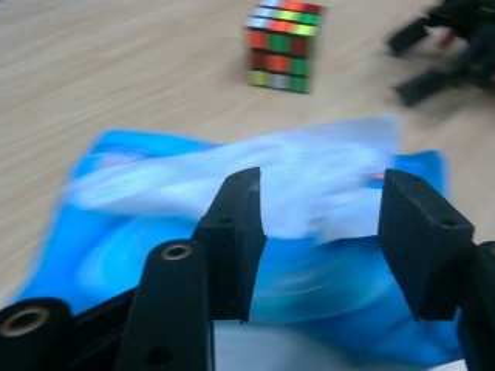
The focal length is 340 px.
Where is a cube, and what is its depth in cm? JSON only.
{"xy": [282, 25], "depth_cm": 27.5}
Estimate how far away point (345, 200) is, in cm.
22.6
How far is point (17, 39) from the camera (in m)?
0.355
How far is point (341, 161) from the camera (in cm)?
24.8
